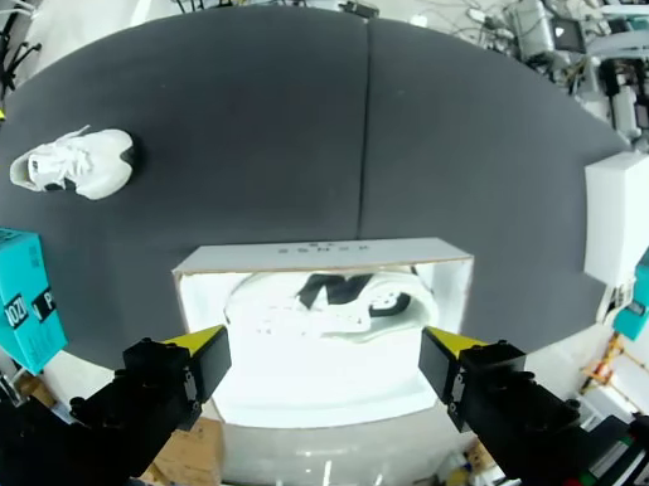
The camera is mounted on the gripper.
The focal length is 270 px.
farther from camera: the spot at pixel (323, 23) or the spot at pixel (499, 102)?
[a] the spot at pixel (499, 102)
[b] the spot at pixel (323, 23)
[a] the spot at pixel (499, 102)
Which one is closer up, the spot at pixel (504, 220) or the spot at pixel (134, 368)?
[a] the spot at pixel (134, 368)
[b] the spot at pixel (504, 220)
[a] the spot at pixel (134, 368)
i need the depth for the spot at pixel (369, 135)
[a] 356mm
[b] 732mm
[a] 356mm
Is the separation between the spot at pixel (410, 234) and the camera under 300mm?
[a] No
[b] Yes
[a] No
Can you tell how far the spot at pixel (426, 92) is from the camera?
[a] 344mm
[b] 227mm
[a] 344mm
